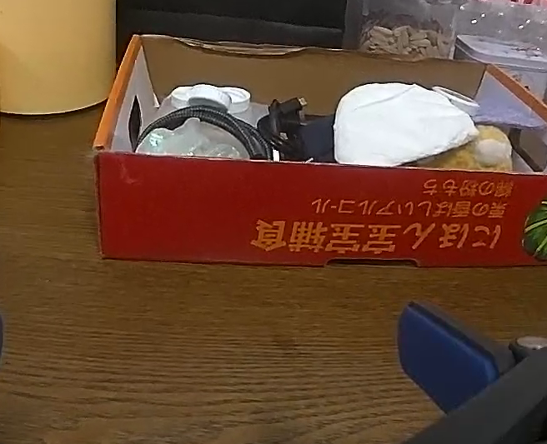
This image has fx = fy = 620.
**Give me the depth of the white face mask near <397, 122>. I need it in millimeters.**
399 mm

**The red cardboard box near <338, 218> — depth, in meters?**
0.347 m

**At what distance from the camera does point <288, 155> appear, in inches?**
16.3 in

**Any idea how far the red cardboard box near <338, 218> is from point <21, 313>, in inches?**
7.0 in

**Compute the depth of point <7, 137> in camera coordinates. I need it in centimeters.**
46.5 cm

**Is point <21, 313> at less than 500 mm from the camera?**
yes

